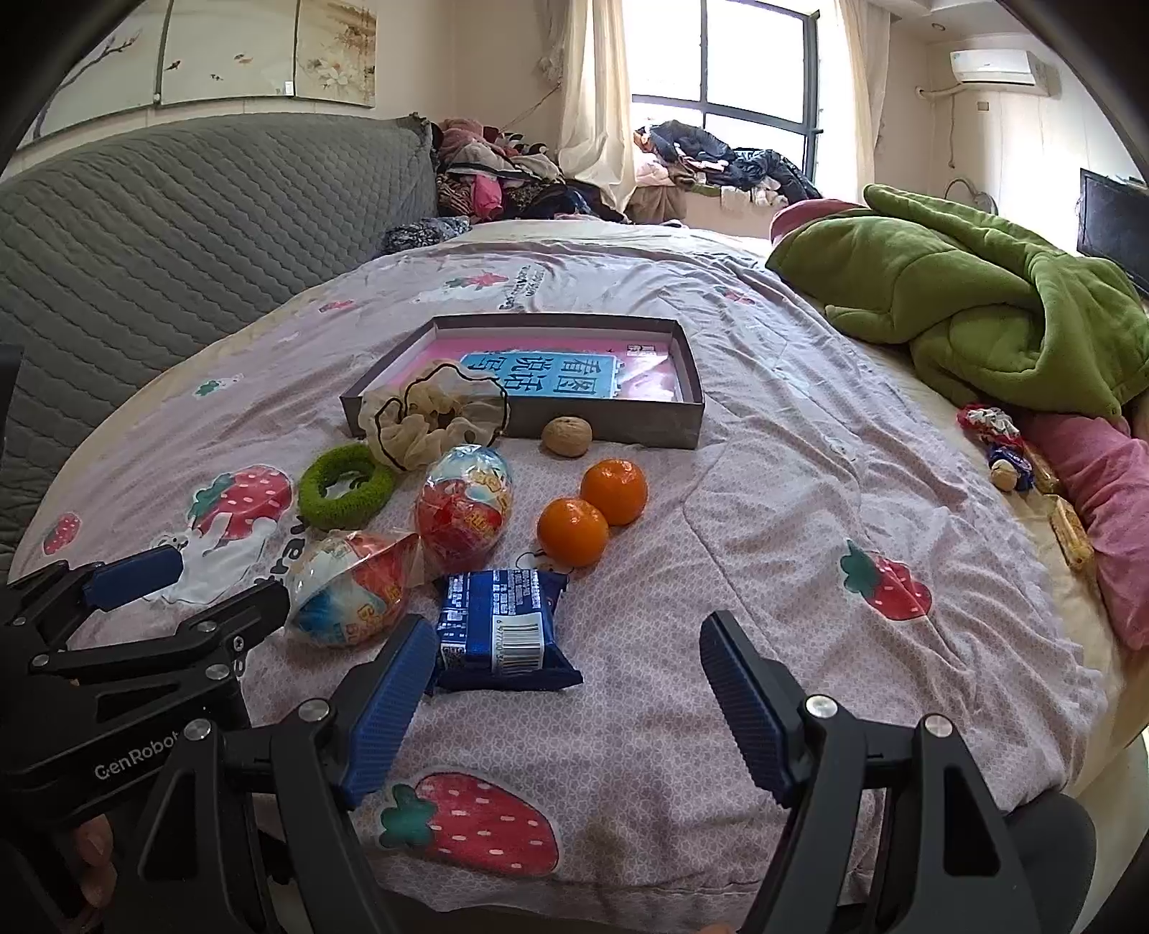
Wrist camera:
Please work out how wide the orange @ 572,530 is. Answer in inches. Answer in a sentence.
The orange @ 572,530 has a width of 1.5 inches.

What is the true 3D distance from the orange @ 572,530 to the shallow grey box @ 616,419 (inches)? Answer in a sentence.
The actual distance between the orange @ 572,530 and the shallow grey box @ 616,419 is close to 4.9 inches.

How far from the camera would you say the blue packet @ 496,617 is (inches)? Answer in a sentence.
The range from the camera to the blue packet @ 496,617 is 7.3 inches.

how far away is the shallow grey box @ 616,419 from the camera in this shot
Answer in inches. Answer in a sentence.
From the lens, the shallow grey box @ 616,419 is about 12.6 inches away.

